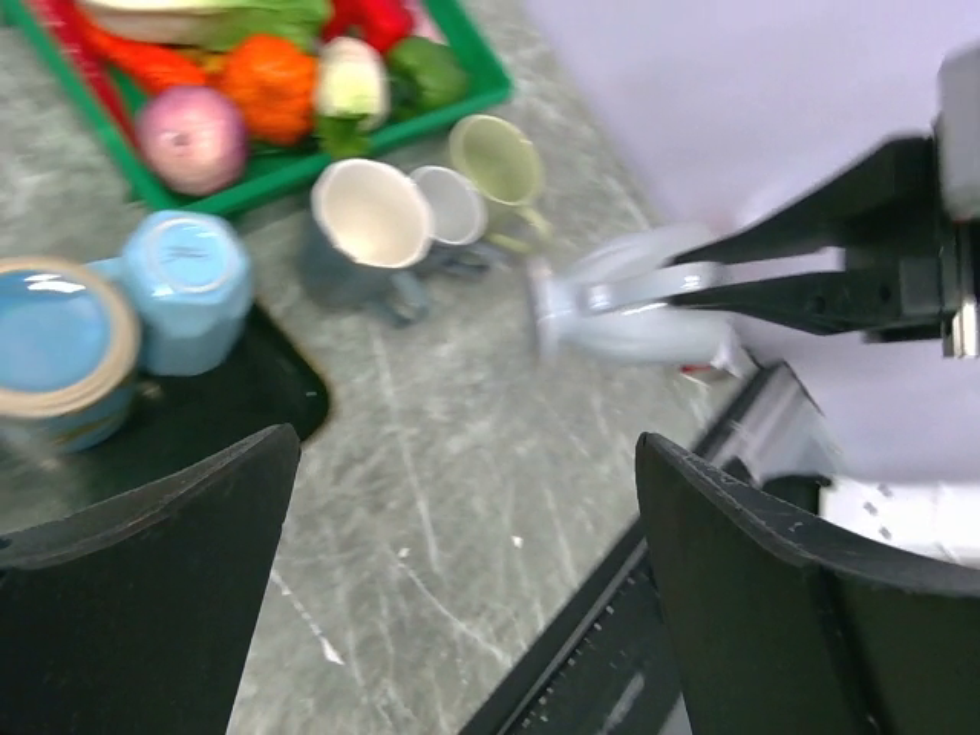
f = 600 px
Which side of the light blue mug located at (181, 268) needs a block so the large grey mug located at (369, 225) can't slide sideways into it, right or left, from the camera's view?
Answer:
Right.
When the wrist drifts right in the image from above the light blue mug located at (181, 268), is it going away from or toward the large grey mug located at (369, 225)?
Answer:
Toward.
